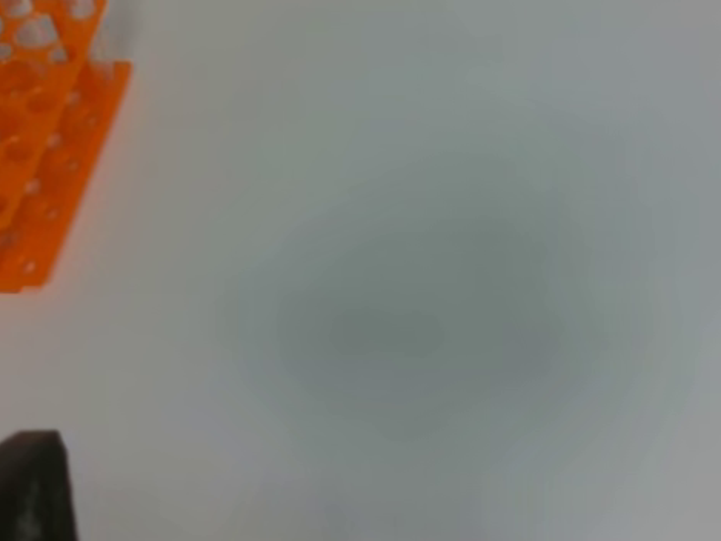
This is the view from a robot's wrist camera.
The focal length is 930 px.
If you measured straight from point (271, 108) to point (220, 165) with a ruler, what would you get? About 2.0 inches
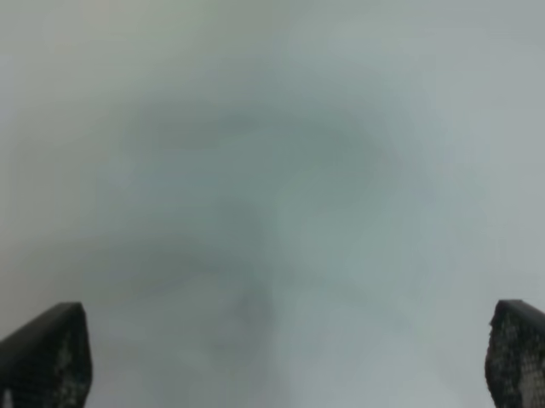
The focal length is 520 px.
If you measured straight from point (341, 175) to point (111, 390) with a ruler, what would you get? About 6.3 inches
